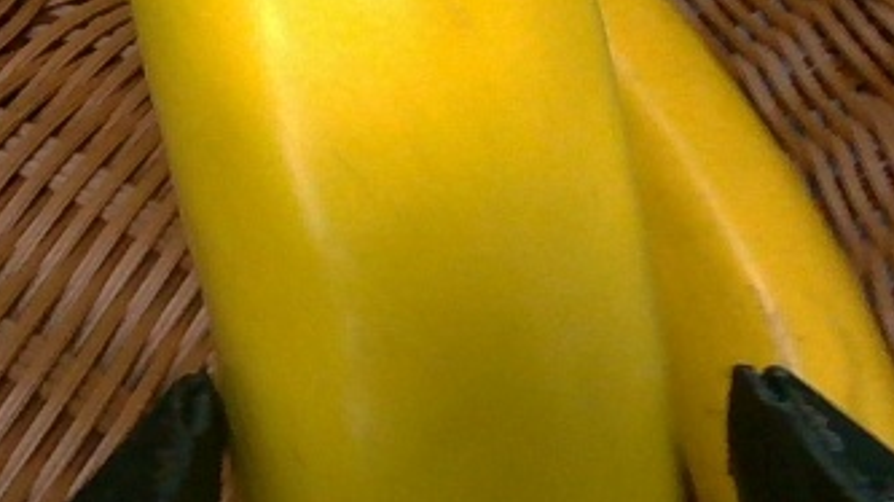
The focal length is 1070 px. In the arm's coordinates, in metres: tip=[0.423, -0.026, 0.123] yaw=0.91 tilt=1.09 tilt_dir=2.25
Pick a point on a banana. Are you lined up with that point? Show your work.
Banana: at (353, 173)
Spot straight below the gripper: (436, 395)
Gap right in the picture ≈ -0.017 m
Gap up in the picture ≈ 0.009 m
Picture right, in the arm's axes = (cos(yaw), sin(yaw)) = (cos(0.91), sin(0.91)) = (0.614, 0.790)
Picture up, in the arm's axes = (-sin(yaw), cos(yaw)) = (-0.790, 0.614)
Move = gap right · picture right + gap up · picture up = -0.017 · (0.614, 0.790) + 0.009 · (-0.790, 0.614) = (-0.018, -0.008) m
Goal = tip + move = (0.423, -0.026) + (-0.018, -0.008) = (0.405, -0.034) m
Length of the move = √((-0.018)² + (-0.008)²) = 0.01970 m
Lined up (within 0.02 m)? 0.01970 < 0.02, so yes
